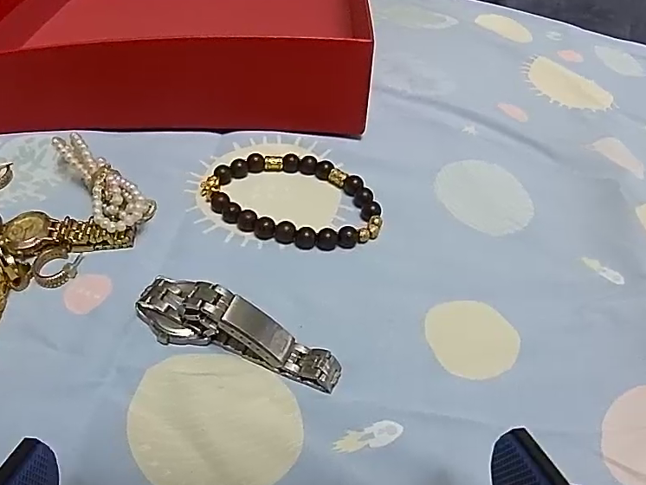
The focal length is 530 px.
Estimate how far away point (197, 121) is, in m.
0.247
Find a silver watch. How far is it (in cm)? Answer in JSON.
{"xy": [235, 330], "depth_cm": 16.2}
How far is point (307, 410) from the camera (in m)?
0.159
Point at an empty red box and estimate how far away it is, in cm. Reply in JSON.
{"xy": [149, 83], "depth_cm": 23.2}
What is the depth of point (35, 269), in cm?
19.2
